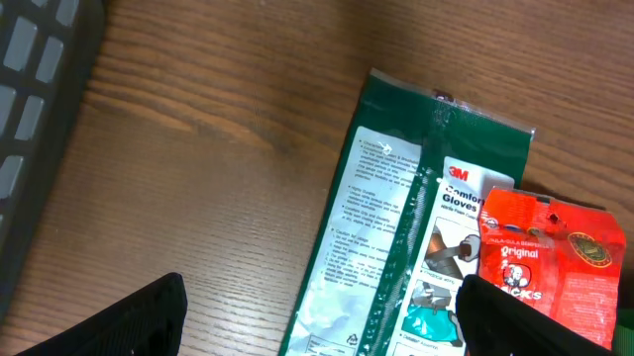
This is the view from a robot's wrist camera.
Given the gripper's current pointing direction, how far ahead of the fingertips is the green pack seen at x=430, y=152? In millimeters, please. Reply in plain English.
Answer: In the pointing direction, the distance still to close between the jaws and the green pack seen at x=430, y=152 is 158 mm.
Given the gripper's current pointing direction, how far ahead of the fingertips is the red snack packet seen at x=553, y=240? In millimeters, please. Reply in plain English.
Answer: In the pointing direction, the distance still to close between the jaws and the red snack packet seen at x=553, y=240 is 114 mm.
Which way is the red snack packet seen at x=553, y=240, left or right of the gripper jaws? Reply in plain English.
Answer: Measured against the claw, the red snack packet seen at x=553, y=240 lies right.
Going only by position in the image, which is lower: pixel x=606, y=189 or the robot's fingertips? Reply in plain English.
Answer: In the image, the robot's fingertips appear lower than pixel x=606, y=189.
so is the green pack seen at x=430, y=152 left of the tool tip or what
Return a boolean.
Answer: false
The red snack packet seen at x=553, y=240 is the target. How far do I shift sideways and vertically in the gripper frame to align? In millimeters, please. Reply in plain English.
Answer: To line the gripper up with the red snack packet seen at x=553, y=240 in its own frame, it should move 169 mm to the right and 68 mm down.
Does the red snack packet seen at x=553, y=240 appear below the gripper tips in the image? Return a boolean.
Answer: False.
